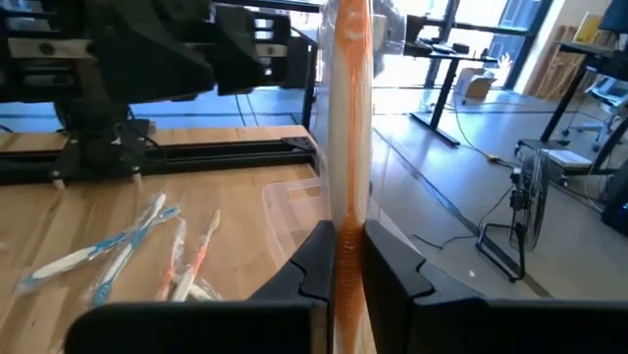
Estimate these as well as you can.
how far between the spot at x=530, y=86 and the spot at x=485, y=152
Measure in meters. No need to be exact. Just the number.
2.9
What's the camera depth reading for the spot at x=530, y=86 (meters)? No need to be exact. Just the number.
4.9
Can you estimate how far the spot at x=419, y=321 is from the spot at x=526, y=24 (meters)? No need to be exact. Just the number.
5.9
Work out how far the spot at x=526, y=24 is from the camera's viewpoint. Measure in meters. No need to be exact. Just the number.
4.6
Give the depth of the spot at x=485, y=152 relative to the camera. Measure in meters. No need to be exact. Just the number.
3.0
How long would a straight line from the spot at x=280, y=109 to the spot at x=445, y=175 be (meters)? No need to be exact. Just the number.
1.7
